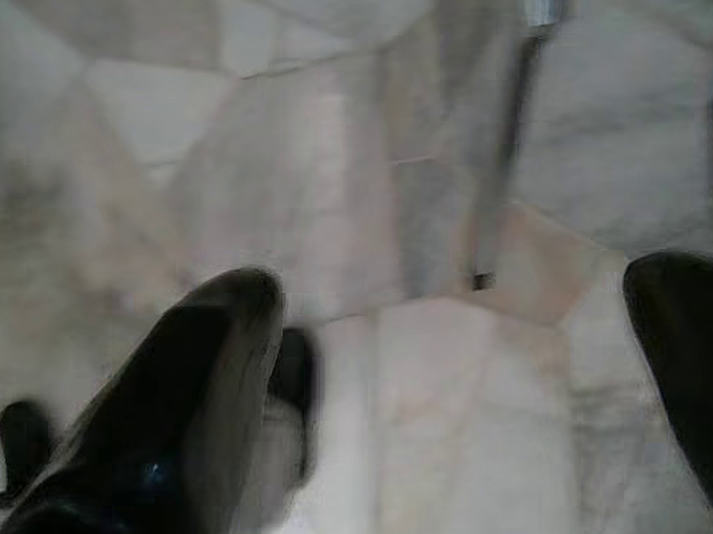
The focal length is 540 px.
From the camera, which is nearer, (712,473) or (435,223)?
(712,473)

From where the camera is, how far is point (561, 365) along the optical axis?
2.132 ft

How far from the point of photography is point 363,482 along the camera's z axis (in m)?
0.648

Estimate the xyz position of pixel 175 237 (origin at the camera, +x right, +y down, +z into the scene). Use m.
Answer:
(-0.213, -0.035, 0.639)

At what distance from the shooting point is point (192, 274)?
2.102 ft

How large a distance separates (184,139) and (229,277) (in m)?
0.597

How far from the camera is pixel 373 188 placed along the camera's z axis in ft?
2.095

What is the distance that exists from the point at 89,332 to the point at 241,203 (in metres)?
0.236

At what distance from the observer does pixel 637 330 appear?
9.5 cm

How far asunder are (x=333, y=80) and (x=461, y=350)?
35.6 cm

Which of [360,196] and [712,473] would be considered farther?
[360,196]

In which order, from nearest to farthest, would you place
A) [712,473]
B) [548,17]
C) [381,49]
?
1. [712,473]
2. [548,17]
3. [381,49]

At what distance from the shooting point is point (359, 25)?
63.2cm

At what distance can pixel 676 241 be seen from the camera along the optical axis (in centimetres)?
66.2

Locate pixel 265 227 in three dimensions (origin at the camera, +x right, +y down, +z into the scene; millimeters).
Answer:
(-106, -47, 640)

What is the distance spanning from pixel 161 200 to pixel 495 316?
42.0 cm

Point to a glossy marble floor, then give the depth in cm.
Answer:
[381,219], 64.0 cm

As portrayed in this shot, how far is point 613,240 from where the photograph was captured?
2.132 ft
